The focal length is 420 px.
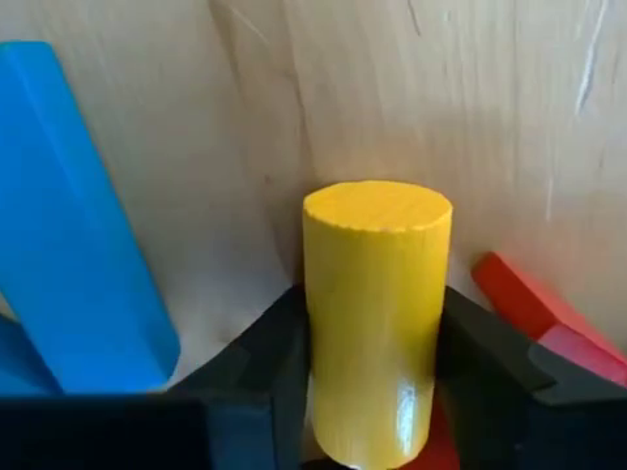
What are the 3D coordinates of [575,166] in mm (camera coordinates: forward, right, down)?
(97, 62, -16)

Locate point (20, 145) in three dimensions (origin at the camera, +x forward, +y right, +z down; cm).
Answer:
(7.4, -5.0, -1.5)

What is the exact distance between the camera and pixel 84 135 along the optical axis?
0.286 ft

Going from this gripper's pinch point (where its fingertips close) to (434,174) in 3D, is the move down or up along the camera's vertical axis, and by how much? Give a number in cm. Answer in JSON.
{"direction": "up", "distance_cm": 3.2}

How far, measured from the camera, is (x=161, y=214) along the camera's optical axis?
9.7cm

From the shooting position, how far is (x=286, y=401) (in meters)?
0.065

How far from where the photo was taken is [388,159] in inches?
3.71

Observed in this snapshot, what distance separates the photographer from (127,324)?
0.091 m

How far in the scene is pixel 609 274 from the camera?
0.110 metres

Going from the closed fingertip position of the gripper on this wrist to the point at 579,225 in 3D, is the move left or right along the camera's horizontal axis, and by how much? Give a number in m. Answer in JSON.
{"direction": "right", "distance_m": 0.052}

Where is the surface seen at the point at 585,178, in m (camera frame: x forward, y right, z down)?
(0.098, 0.066, -0.014)

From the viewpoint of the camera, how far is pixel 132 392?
0.098 meters

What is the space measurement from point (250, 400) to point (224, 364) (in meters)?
0.020

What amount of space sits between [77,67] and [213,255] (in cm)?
4.7

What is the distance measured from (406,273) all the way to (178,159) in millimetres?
54

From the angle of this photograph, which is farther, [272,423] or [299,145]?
[299,145]

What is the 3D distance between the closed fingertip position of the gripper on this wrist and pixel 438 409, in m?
0.033

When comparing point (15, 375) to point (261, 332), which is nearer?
point (261, 332)

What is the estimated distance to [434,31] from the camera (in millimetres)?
84

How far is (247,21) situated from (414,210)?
0.160 feet

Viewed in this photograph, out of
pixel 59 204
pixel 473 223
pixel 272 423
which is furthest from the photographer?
pixel 473 223

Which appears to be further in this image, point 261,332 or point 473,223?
point 473,223

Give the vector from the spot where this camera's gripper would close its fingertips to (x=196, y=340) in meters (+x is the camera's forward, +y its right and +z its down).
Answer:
(0.003, -0.046, 0.009)

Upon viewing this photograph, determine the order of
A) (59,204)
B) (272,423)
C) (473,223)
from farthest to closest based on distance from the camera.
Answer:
(473,223) → (59,204) → (272,423)

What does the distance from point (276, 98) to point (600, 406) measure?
0.246 feet

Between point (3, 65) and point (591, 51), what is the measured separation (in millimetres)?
111

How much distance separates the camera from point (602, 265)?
10.9cm
